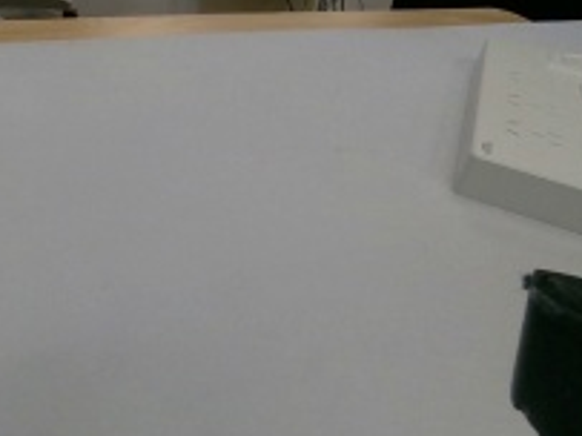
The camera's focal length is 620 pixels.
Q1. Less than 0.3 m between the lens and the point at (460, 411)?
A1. yes

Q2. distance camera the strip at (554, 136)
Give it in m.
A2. Around 0.389 m.

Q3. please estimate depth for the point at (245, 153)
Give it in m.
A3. Close to 0.348 m.

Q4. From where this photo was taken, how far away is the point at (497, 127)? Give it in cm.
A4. 38.3 cm, roughly.

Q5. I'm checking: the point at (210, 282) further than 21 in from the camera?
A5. no

